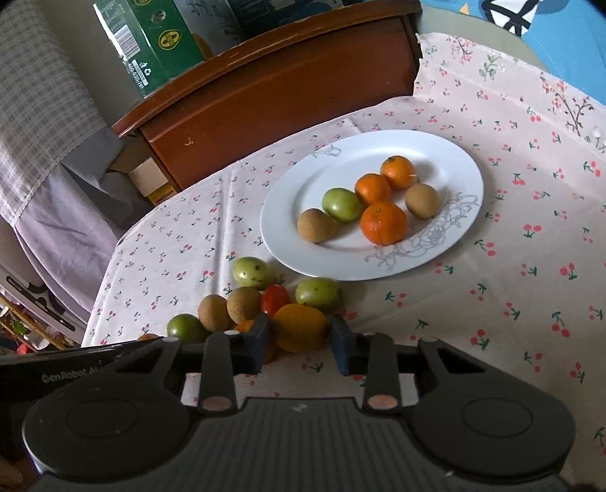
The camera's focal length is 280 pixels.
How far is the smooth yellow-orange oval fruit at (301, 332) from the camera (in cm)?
14.6
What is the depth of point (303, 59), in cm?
32.3
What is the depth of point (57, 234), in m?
0.466
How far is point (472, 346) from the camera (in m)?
0.129
